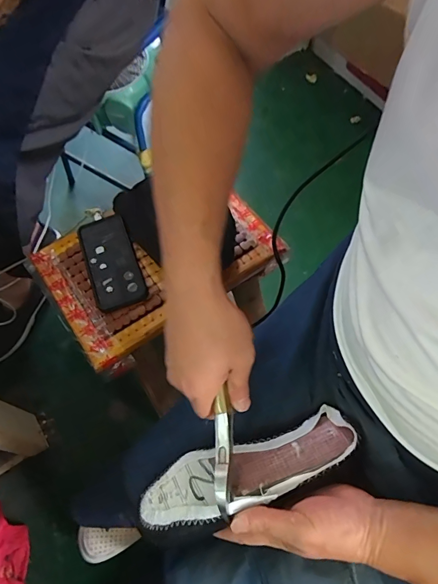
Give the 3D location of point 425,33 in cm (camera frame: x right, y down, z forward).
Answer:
(10.4, -12.6, 21.8)

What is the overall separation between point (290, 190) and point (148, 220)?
0.900 meters

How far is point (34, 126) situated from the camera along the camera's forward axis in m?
0.801

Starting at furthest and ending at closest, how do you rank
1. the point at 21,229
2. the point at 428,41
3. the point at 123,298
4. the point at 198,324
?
the point at 21,229 > the point at 123,298 > the point at 198,324 > the point at 428,41

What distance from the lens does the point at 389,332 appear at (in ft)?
0.933

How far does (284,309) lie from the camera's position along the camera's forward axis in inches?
18.36

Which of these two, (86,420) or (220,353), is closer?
(220,353)

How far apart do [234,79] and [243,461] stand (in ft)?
1.089

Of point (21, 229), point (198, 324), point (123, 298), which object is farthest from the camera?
point (21, 229)

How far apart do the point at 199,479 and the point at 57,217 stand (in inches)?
45.88

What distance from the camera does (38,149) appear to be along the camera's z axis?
852 mm

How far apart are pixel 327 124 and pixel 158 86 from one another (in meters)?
1.321

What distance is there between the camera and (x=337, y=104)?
1.454 m

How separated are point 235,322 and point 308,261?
35.95 inches

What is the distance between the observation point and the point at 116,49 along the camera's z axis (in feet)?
2.792

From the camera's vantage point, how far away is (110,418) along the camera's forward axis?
1015 mm

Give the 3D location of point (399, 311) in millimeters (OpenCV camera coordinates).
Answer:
(129, 17, 277)

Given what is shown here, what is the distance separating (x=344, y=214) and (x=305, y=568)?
1035 millimetres

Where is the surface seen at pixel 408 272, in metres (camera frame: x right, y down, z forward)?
(0.129, -0.010, 0.271)

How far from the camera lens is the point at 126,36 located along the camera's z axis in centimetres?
87.3

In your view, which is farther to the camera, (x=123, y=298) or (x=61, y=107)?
(x=61, y=107)

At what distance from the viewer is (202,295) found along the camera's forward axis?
301 mm

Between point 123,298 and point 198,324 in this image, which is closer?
point 198,324
